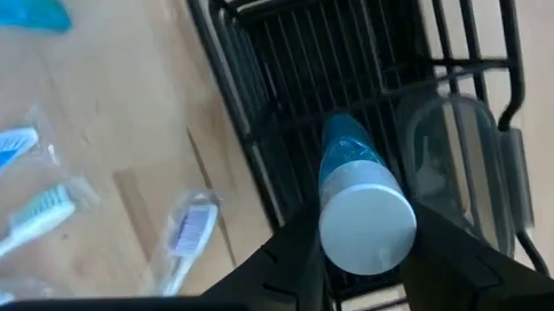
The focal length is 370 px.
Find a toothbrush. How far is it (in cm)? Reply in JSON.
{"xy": [49, 208], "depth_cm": 18.6}
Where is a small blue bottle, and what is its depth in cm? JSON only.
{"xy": [6, 2], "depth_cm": 13.4}
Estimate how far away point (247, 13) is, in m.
0.17
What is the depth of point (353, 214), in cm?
8.3
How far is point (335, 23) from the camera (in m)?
0.18
